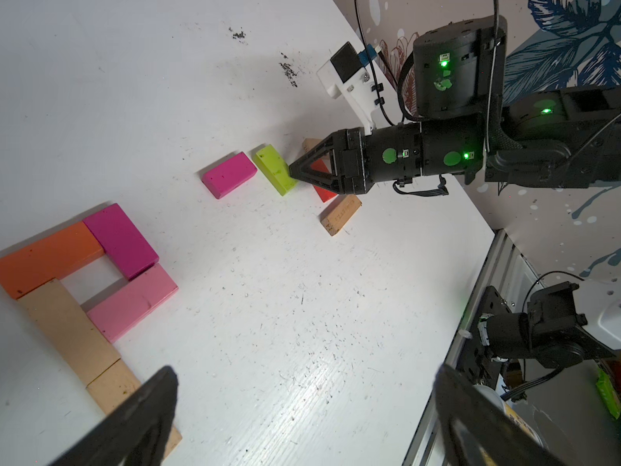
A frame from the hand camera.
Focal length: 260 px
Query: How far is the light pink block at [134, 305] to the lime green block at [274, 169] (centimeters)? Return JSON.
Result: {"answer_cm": 20.5}
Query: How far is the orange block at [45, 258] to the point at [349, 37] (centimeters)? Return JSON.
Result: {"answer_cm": 65.3}
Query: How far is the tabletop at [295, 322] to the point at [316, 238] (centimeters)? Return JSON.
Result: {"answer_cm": 10.6}
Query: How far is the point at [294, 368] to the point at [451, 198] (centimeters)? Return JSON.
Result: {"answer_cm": 48.0}
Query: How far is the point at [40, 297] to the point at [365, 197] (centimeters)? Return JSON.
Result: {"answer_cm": 38.6}
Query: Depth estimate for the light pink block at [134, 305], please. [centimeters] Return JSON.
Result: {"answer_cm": 21.2}
